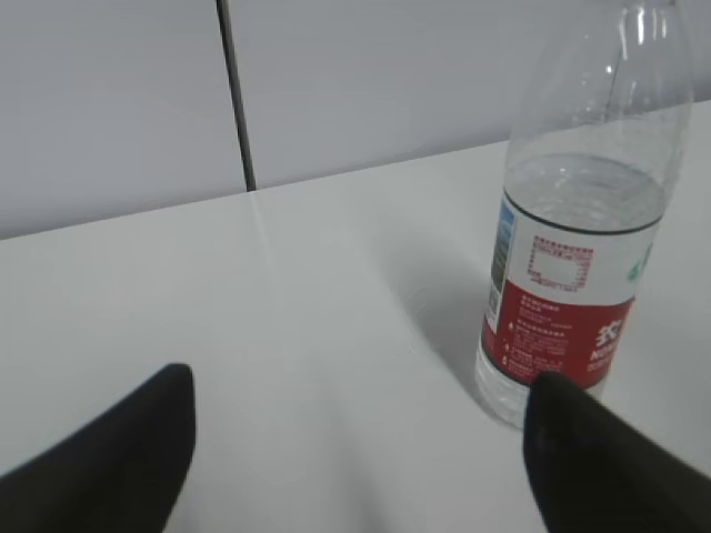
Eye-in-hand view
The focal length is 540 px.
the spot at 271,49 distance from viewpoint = 44 cm
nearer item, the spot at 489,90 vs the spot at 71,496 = The spot at 71,496
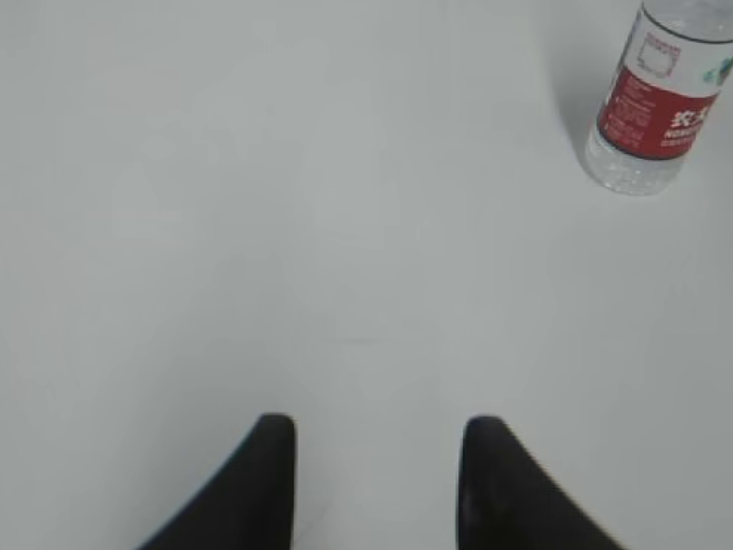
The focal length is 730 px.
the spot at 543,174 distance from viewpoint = 49 cm
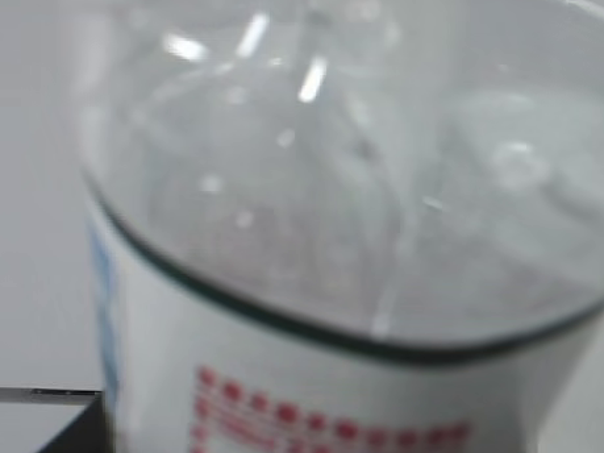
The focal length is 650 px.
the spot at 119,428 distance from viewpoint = 9 cm
